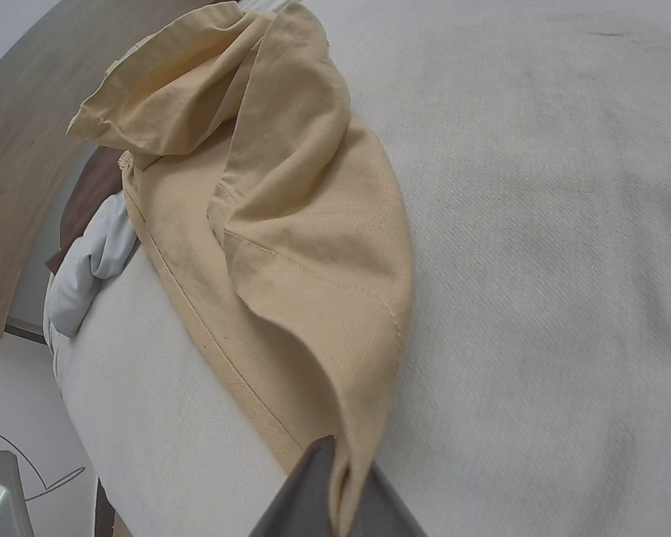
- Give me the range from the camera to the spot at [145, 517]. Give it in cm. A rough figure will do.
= 13
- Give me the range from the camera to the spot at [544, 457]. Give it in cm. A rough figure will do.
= 6
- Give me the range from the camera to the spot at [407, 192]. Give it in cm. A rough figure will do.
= 13
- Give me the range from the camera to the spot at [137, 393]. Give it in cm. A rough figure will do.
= 18
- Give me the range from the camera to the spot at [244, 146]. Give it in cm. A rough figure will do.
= 15
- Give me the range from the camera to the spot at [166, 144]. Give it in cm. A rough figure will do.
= 19
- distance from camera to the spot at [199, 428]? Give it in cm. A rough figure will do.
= 13
